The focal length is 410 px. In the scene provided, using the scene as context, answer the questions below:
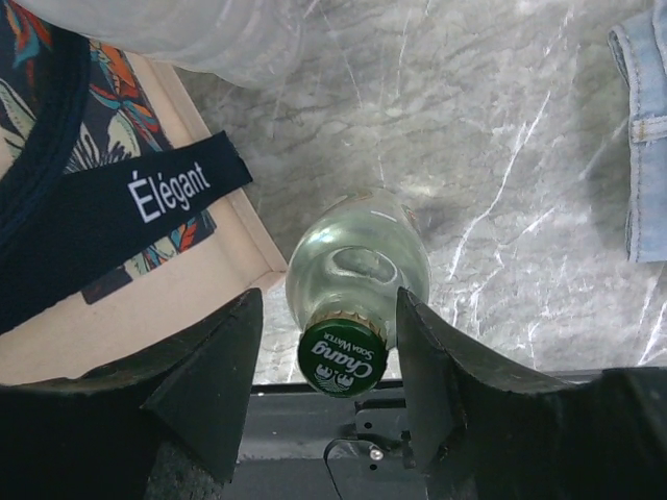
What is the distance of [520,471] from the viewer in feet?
0.165

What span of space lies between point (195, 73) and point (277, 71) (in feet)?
0.213

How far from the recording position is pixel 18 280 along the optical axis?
0.116 m

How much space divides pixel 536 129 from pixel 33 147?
0.832 feet

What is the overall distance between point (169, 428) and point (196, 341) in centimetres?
2.6

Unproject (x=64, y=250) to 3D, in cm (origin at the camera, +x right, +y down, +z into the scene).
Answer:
(-9.1, 0.1, 13.3)

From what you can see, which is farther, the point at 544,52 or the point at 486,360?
the point at 544,52

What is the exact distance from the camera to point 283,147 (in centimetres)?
27.4

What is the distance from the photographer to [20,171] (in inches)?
4.58

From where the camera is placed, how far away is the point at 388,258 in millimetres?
161

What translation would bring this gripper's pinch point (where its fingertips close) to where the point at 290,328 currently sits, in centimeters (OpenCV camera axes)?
(-3.4, 4.3, 16.3)

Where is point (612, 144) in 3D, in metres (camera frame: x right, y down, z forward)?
(0.166, -0.064, 0.249)

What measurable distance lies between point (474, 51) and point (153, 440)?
258mm

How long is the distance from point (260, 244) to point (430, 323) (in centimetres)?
20.4

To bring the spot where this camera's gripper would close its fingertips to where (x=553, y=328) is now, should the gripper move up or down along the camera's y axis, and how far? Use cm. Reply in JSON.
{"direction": "down", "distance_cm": 3.8}

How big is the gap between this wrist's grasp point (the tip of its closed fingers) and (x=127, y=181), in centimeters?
9.9

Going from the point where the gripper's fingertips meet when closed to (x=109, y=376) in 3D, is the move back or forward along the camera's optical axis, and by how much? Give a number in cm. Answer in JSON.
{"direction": "back", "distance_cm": 7.8}

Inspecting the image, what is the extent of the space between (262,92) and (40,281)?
7.33 inches

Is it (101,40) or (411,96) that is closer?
(101,40)

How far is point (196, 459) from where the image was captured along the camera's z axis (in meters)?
0.083

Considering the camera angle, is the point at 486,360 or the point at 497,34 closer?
the point at 486,360

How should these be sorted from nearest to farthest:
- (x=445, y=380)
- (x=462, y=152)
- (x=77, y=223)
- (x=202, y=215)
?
(x=445, y=380) → (x=77, y=223) → (x=202, y=215) → (x=462, y=152)

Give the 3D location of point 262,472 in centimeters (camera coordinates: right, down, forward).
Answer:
(-6.8, 19.3, 34.9)

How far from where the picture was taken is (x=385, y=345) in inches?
4.89

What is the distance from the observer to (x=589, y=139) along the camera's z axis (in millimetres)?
250

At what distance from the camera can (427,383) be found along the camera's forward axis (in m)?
0.088

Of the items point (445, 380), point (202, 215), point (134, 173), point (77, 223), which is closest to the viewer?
point (445, 380)
